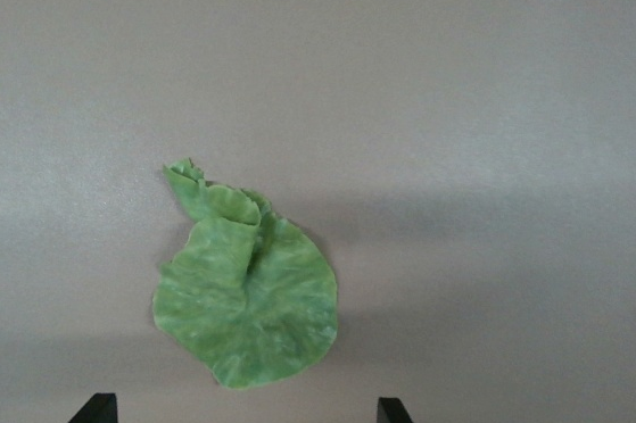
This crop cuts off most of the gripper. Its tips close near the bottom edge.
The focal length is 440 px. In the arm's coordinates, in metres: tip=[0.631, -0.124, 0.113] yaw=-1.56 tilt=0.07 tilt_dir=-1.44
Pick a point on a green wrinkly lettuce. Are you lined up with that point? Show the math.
Green wrinkly lettuce: at (247, 295)
Spot straight below the gripper: (246, 336)
Error right in the image ≈ 0.001 m
Error up in the image ≈ 0.027 m
Image right, in the arm's axes = (cos(yaw), sin(yaw)) = (cos(-1.56), sin(-1.56)) = (0.011, -1.000)
Image up, in the arm's axes = (-sin(yaw), cos(yaw)) = (1.000, 0.011)
Move = error right × image right + error up × image up = 0.001 × (0.011, -1.000) + 0.027 × (1.000, 0.011) = (0.027, -0.001) m
Target = tip + move = (0.631, -0.124) + (0.027, -0.001) = (0.658, -0.125) m
Length of the move = √(0.027² + (-0.001)²) = 0.027 m
Lined up (within 0.02 m)? 0.027 ≥ 0.02, so no
